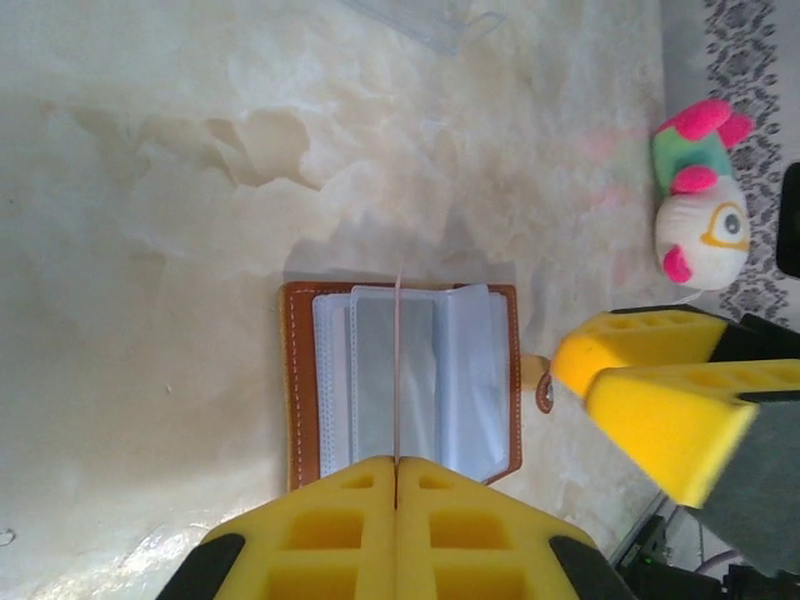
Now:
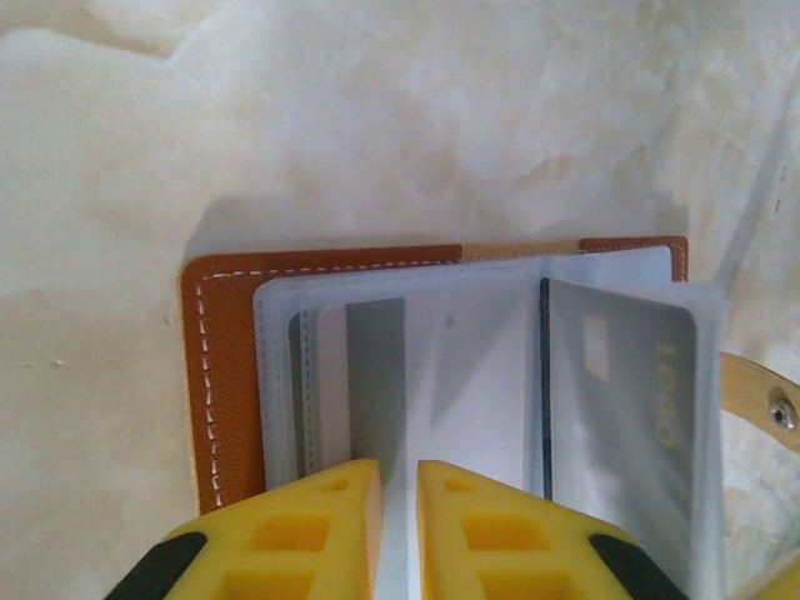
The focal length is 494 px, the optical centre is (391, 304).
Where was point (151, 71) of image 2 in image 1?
[315, 195]
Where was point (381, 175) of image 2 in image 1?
[388, 248]
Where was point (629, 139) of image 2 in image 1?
[493, 247]
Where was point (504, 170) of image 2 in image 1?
[437, 254]
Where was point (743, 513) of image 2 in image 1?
[581, 502]
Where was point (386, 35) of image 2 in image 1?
[392, 189]
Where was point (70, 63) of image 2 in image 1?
[292, 189]
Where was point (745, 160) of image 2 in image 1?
[554, 267]
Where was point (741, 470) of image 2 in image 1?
[576, 468]
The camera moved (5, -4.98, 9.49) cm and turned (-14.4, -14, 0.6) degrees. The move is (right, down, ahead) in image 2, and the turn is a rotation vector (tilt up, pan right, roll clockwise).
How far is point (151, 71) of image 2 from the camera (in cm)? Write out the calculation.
Match in image 1: (315, 195)
Lens distortion: small
Corrected for the turn = (315, 195) rotated by (14.4, 14, -0.6) degrees = (434, 55)
Disparity in x = 434 - 151 = 283 px
Pixels from centre = 434 - 391 = 43 px
Depth = (focal length * move right - pixels from centre * move ahead) / disparity = (494 * 5 - 43 * 9.49) / 283 = (2470 - 408.07) / 283 = 2061.93 / 283 = 7.3 cm
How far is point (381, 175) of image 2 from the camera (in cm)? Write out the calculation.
Match in image 1: (388, 248)
Lens distortion: small
Corrected for the turn = (388, 248) rotated by (14.4, 14, -0.6) degrees = (514, 111)
Disparity in x = 514 - 381 = 133 px
Pixels from centre = 514 - 391 = 123 px
Depth = (focal length * move right - pixels from centre * move ahead) / disparity = (494 * 5 - 123 * 9.49) / 133 = (2470 - 1167.27) / 133 = 1302.73 / 133 = 9.8 cm
